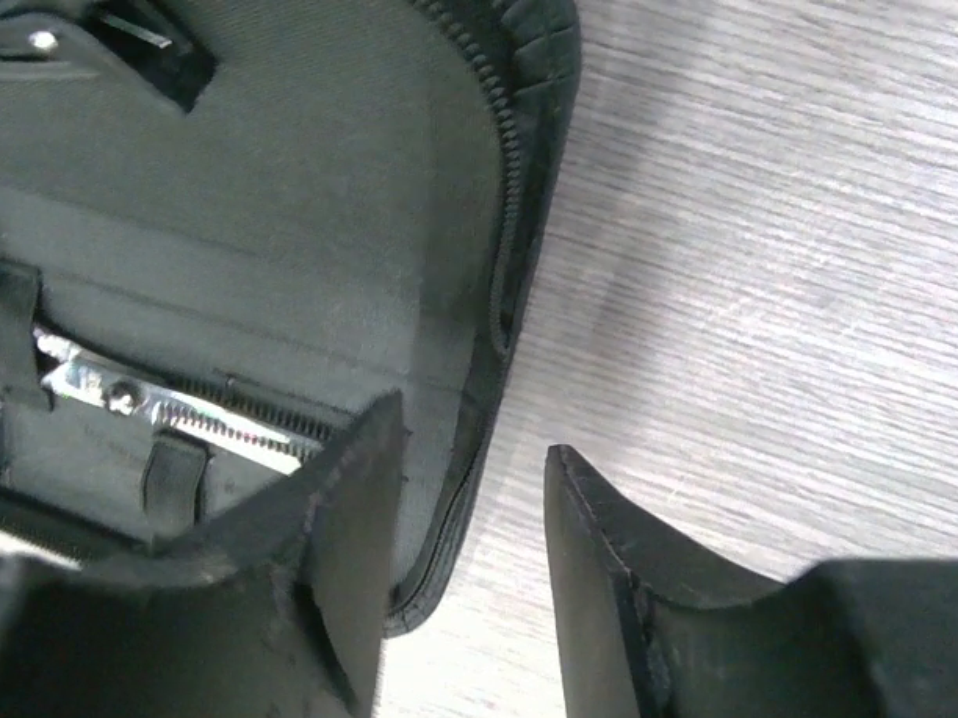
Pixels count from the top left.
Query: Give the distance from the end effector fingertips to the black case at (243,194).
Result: 7.4 centimetres
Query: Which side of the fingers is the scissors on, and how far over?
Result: left by 9.9 centimetres
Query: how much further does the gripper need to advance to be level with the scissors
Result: 2.9 centimetres
